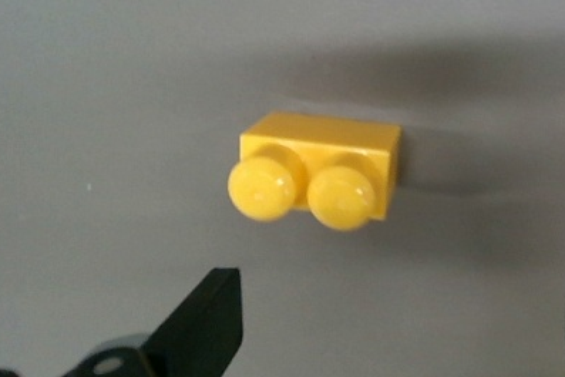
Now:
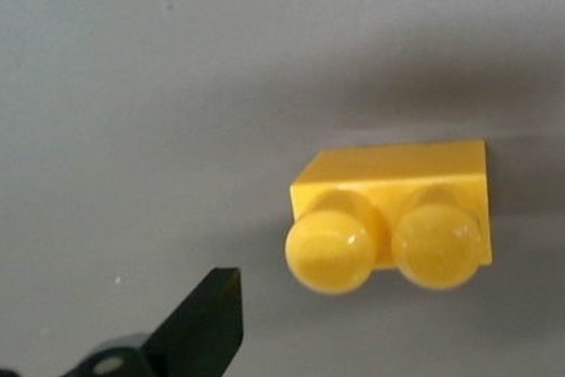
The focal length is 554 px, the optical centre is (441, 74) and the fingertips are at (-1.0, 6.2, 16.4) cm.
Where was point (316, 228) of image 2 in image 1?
[254, 169]
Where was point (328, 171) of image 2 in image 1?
[272, 128]
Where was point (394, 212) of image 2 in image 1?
[315, 167]
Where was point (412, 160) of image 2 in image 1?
[338, 131]
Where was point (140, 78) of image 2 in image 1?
[135, 28]
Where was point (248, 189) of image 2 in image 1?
[207, 131]
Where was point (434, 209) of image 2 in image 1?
[345, 171]
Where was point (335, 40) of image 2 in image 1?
[297, 27]
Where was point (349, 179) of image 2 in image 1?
[286, 138]
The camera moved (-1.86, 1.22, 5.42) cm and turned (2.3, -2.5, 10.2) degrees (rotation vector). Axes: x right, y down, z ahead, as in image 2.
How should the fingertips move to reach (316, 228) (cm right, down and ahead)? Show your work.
Match in image 1: (254, 169)
Lens distortion: small
Without the rotation = (254, 169) rotated by (-2.3, 2.5, -10.2) degrees = (300, 220)
Shift in x = 300 - 316 = -16 px
Pixels from centre = 300 - 441 = -141 px
Depth = (focal length · move right - pixels from centre · move ahead) / shift = (554 · (-1.86) - (-141) · 5.42) / (-16) = (-1030.44 - (-764.22)) / (-16) = -266.22 / (-16) = 16.6 cm
Right of the camera = (x - centre x) · depth / focal length = (316 - 441) · 16.6 / 554 = -3.7 cm
Down from the camera = (y - centre y) · depth / focal length = (228 - 74) · 16.6 / 554 = 4.6 cm
Offset = (right, down, depth) - fingertips = (-3.7, 4.6, 16.6) - (-1.0, 6.2, 16.4) = (-2.7, -1.6, 0.2) cm
If I closed now, would that point be between the fingertips? maybe
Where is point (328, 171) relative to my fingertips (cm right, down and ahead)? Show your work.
Match in image 1: (272, 128)
Lens distortion: small
Without the rotation = (272, 128) rotated by (-2.3, 2.5, -10.2) degrees = (311, 176)
Shift in x = 311 - 328 = -17 px
Pixels from centre = 311 - 441 = -130 px
Depth = (focal length · move right - pixels from centre · move ahead) / shift = (554 · (-1.86) - (-130) · 5.42) / (-17) = (-1030.44 - (-704.6)) / (-17) = -325.84 / (-17) = 19.2 cm
Right of the camera = (x - centre x) · depth / focal length = (328 - 441) · 19.2 / 554 = -3.9 cm
Down from the camera = (y - centre y) · depth / focal length = (171 - 74) · 19.2 / 554 = 3.4 cm
Offset = (right, down, depth) - fingertips = (-3.9, 3.4, 19.2) - (-1.0, 6.2, 16.4) = (-2.9, -2.8, 2.8) cm
If I closed now, would that point be between the fingertips? no
